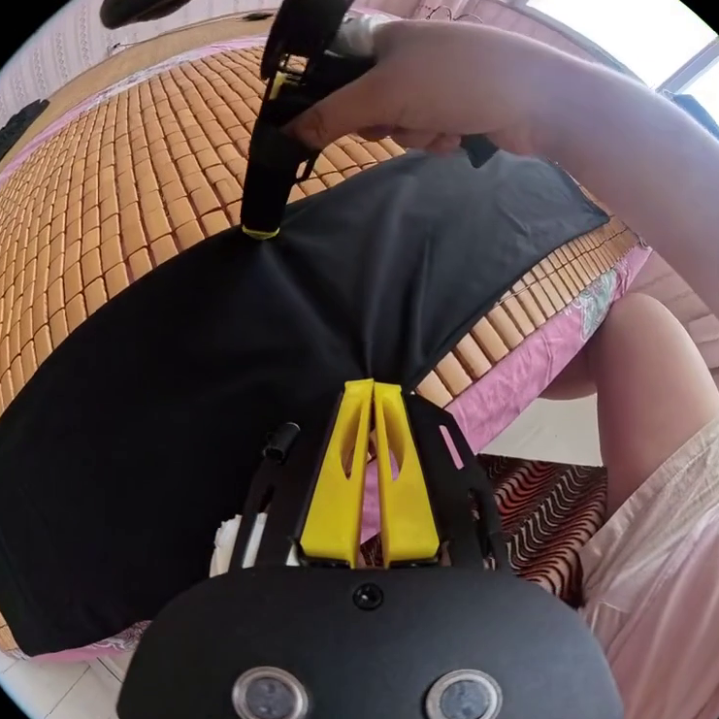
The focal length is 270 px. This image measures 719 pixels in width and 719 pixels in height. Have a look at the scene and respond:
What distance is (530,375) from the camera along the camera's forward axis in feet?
0.779

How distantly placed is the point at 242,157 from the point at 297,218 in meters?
0.133

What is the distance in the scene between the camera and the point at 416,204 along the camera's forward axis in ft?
0.802

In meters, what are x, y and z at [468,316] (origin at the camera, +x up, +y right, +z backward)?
(0.038, 0.092, -0.221)

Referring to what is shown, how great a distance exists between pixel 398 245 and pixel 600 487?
374mm

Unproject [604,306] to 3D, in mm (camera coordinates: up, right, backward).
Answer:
(92, 379, -314)

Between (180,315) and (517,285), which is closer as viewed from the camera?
(180,315)

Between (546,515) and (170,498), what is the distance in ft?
1.337

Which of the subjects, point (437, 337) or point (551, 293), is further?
point (551, 293)

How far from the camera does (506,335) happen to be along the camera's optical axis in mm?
225

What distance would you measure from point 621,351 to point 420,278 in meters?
0.356

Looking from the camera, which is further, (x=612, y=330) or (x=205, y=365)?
(x=612, y=330)

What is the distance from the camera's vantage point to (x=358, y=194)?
236 millimetres

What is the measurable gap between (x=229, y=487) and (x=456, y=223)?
299mm

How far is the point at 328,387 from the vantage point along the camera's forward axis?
0.181 meters

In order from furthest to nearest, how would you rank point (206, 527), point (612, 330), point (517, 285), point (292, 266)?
point (612, 330)
point (517, 285)
point (292, 266)
point (206, 527)

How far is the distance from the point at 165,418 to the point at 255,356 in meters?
0.076

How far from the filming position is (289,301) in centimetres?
19.2

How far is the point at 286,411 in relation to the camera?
171 millimetres

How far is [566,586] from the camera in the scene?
17.5 cm

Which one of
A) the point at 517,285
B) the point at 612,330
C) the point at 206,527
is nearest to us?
the point at 206,527

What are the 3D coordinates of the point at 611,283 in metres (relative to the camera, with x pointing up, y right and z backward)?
(0.135, 0.408, -0.318)

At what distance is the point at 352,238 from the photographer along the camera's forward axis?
0.218 meters
